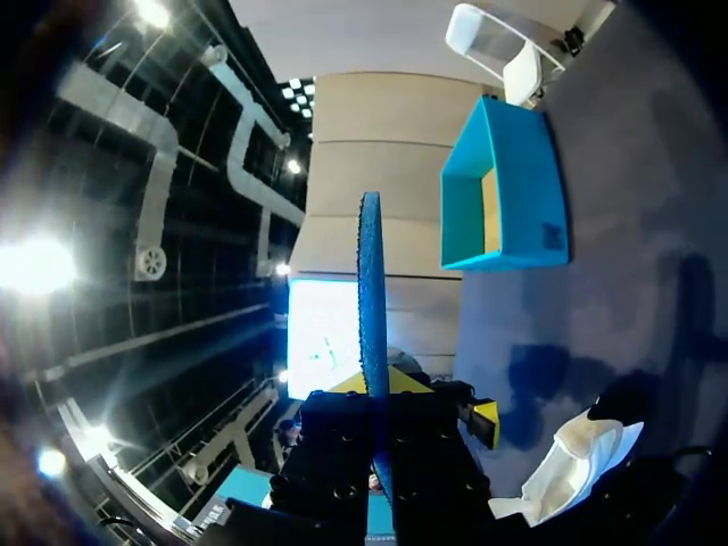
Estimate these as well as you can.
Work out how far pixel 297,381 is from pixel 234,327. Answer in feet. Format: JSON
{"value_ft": 11.4}
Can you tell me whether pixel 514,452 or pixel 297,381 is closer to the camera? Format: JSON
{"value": "pixel 514,452"}
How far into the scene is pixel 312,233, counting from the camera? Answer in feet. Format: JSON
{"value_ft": 7.1}
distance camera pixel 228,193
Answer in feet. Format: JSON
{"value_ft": 12.7}
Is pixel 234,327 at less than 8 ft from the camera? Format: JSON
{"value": false}
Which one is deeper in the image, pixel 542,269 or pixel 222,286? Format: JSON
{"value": "pixel 222,286"}
